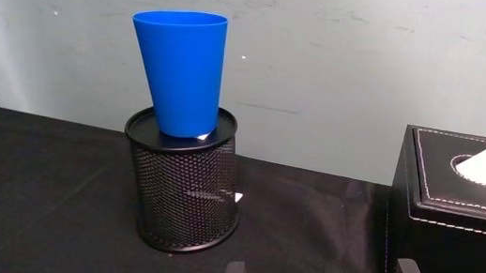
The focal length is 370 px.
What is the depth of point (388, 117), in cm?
65.2
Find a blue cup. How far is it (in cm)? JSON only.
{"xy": [183, 42], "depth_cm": 23.0}
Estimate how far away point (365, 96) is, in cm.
64.5
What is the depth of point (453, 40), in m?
0.566
